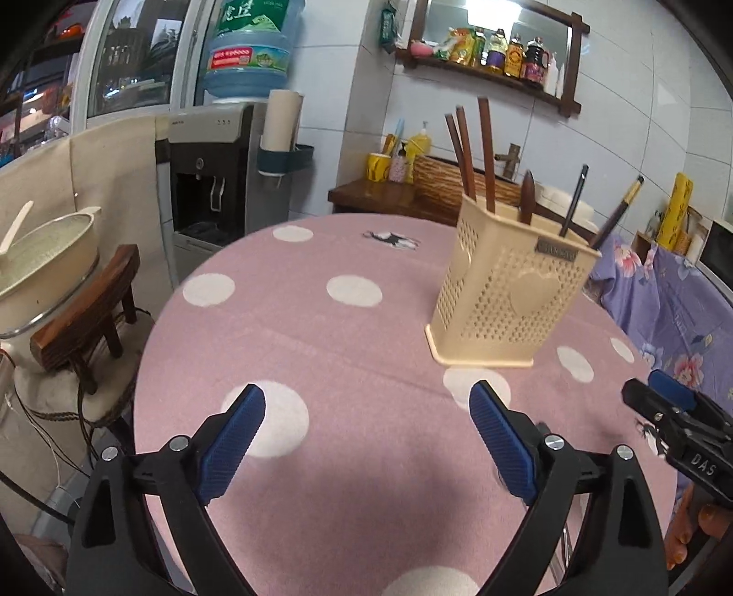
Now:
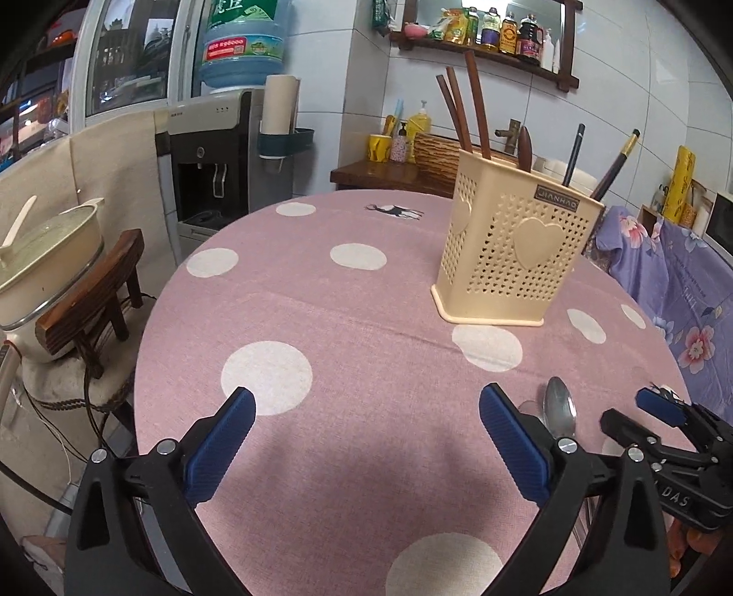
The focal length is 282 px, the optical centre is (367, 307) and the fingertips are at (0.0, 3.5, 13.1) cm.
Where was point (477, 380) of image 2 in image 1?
[466, 425]
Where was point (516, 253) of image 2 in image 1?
[512, 302]
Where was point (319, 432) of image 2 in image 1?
[315, 475]
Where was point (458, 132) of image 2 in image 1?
[462, 173]
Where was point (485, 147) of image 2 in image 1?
[489, 201]
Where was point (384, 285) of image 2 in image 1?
[379, 324]
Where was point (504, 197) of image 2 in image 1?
[504, 251]
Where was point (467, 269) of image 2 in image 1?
[462, 316]
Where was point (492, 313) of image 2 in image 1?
[484, 356]
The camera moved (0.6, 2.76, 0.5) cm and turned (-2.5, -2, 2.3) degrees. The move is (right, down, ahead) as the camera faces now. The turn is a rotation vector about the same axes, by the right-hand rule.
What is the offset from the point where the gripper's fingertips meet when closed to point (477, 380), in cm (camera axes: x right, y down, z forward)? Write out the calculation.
Same point in image 1: (466, 425)
Lens distortion: too large to triangulate
Depth by eye ≈ 21.1 cm
Right of the camera ≈ 9.0 cm
Down from the camera ≈ 5.9 cm
From the fingertips = (right, down, depth) - fingertips = (9.0, 5.9, 21.1) - (0.0, 3.5, 13.1) = (9.0, 2.4, 8.0) cm
Between the fingers? no
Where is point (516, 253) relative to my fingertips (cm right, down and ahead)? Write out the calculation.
Same point in image 1: (512, 302)
Lens distortion: too large to triangulate
Depth by eye ≈ 21.6 cm
Right of the camera ≈ 13.0 cm
Down from the camera ≈ -4.7 cm
From the fingertips = (right, down, depth) - fingertips = (13.0, -4.7, 21.6) - (0.0, 3.5, 13.1) = (13.0, -8.2, 8.5) cm
Between the fingers? no
